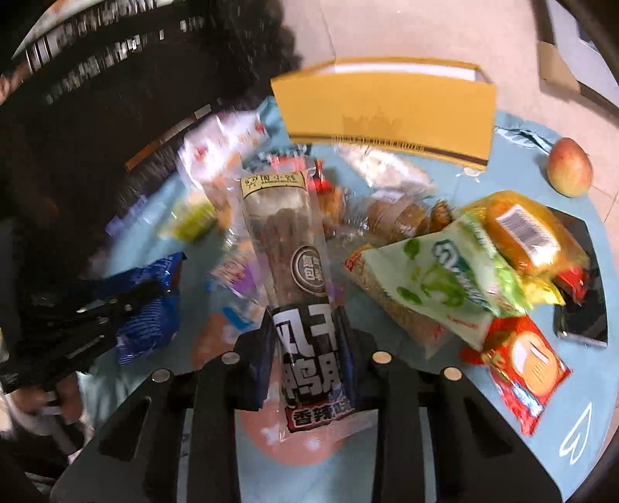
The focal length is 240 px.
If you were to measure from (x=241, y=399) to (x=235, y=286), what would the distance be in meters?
0.139

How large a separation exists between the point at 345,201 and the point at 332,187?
0.022 m

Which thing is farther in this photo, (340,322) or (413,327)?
(413,327)

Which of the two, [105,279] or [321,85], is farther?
[321,85]

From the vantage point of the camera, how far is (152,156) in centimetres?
35.7

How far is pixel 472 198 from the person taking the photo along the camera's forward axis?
0.212 m

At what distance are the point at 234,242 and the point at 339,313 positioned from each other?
0.159 m

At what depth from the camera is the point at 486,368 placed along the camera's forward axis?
0.112 metres

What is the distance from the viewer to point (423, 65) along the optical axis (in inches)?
12.33

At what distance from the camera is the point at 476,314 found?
0.100 meters

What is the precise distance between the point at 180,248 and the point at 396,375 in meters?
0.305

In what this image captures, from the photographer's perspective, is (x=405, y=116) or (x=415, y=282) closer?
(x=415, y=282)

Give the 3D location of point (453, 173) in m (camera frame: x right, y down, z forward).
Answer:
(0.185, -0.101, 0.246)

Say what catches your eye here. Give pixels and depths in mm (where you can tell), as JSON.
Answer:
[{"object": "apple", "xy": [568, 166]}, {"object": "blue bag", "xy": [151, 309], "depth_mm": 158}, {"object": "green-white bag", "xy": [437, 286], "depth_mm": 112}, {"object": "phone", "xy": [580, 309]}, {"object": "orange bag", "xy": [522, 232]}, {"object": "yellow cardboard box", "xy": [387, 112], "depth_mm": 256}]

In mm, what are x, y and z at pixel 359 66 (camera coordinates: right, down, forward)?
(115, -403, 389)

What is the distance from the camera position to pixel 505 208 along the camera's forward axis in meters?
0.132

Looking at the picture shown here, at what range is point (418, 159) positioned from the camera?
0.280m

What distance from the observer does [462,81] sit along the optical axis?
0.545 feet
